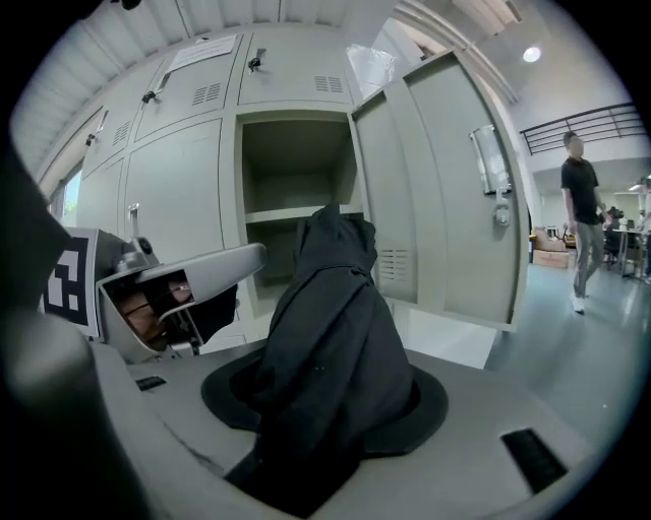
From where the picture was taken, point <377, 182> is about 274 mm away.
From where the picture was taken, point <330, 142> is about 406 mm away.
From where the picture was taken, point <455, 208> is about 170 mm away.
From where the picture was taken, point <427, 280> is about 216 mm away.
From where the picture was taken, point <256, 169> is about 495 mm away.
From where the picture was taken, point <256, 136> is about 301 mm away.
